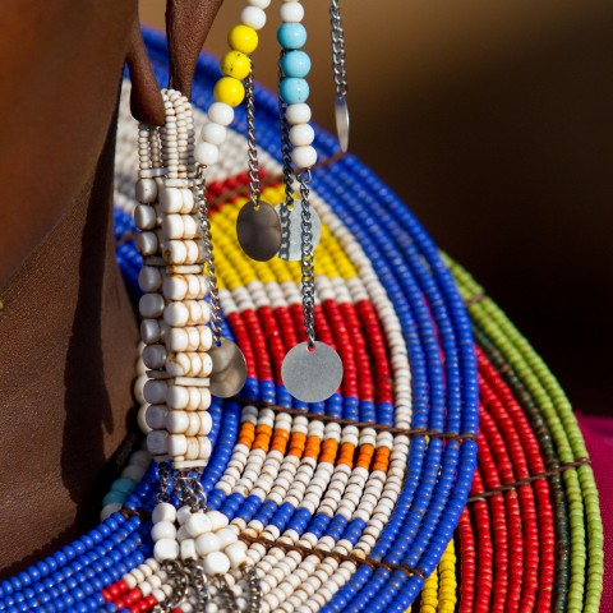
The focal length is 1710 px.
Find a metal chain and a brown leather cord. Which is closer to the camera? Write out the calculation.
Metal chain: pixel (208, 254), depth ~ 46.4 cm
Brown leather cord: pixel (360, 424), depth ~ 51.8 cm
Comparison: 46.4 < 51.8
Answer: metal chain
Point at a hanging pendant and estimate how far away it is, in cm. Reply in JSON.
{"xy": [227, 369], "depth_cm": 49.0}
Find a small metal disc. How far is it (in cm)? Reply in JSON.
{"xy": [312, 372], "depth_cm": 49.5}
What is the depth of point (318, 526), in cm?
48.3
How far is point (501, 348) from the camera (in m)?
0.584
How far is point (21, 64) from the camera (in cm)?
38.7
